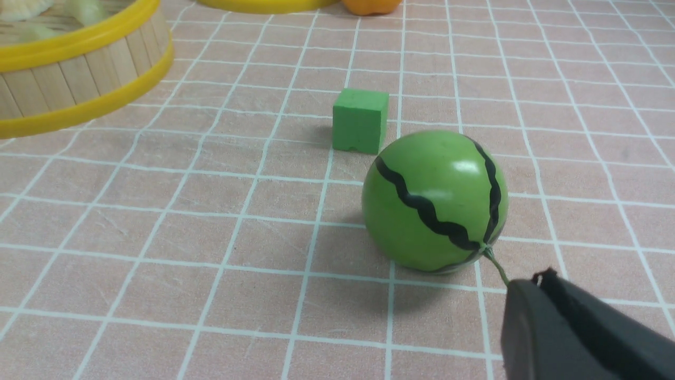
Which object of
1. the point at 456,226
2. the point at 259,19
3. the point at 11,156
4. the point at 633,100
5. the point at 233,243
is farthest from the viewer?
the point at 259,19

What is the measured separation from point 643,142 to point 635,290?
0.154 metres

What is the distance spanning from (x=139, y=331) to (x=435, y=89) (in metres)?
0.304

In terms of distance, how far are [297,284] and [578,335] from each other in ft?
0.640

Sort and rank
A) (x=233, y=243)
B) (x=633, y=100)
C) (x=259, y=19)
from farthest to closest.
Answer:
(x=259, y=19) → (x=633, y=100) → (x=233, y=243)

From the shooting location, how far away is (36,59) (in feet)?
1.116

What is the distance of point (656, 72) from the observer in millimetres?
451

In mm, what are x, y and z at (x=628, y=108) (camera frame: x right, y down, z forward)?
(236, -75, 403)

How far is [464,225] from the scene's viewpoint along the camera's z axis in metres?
0.225

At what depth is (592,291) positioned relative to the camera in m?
0.265

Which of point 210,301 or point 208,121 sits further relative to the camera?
point 208,121

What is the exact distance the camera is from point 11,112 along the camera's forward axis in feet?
1.169

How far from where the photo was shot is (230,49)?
477mm

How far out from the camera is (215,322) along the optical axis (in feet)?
0.819

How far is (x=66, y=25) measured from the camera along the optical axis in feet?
1.508

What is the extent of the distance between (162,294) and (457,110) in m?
0.268

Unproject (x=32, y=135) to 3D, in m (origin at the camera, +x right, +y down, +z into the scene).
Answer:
(-0.244, -0.049, 0.372)

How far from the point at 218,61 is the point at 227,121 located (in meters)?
0.105

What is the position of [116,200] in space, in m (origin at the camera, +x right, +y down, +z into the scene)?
(-0.152, 0.001, 0.317)

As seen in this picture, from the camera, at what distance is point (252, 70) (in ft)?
1.470

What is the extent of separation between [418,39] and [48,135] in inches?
13.79

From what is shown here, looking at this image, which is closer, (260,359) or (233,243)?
(260,359)

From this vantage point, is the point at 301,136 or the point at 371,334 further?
the point at 301,136
